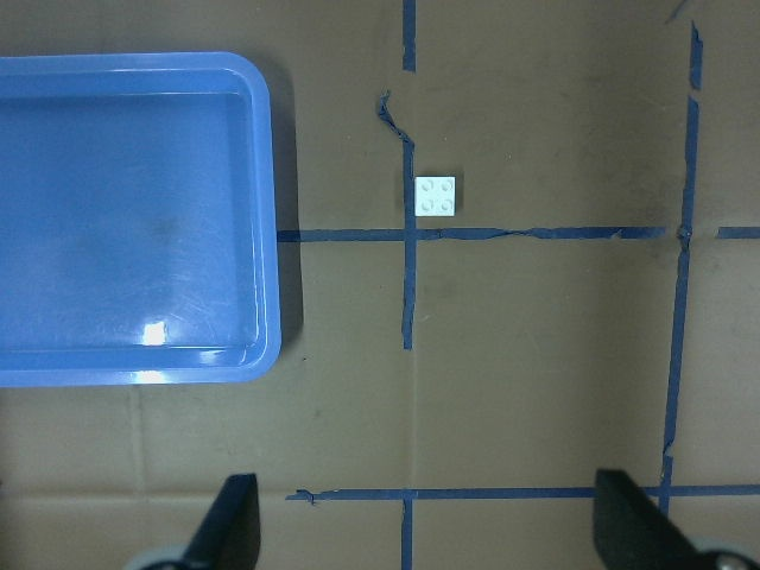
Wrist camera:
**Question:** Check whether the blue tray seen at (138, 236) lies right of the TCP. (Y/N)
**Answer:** N.

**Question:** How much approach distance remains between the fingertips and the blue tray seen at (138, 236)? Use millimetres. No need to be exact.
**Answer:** 322 millimeters.

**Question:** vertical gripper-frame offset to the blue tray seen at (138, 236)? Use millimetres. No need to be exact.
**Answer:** 70 millimeters up.

